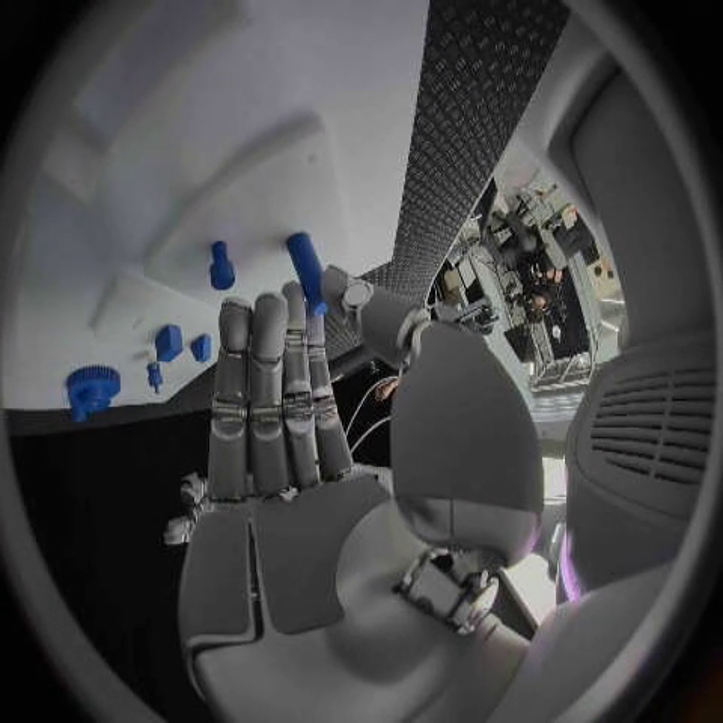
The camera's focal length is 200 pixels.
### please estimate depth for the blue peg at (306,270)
111 mm from the camera.

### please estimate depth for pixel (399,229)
180 mm from the camera.

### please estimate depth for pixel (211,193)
64 mm from the camera.

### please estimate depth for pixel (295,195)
91 mm from the camera.

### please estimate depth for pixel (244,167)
64 mm from the camera.

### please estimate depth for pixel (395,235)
179 mm from the camera.

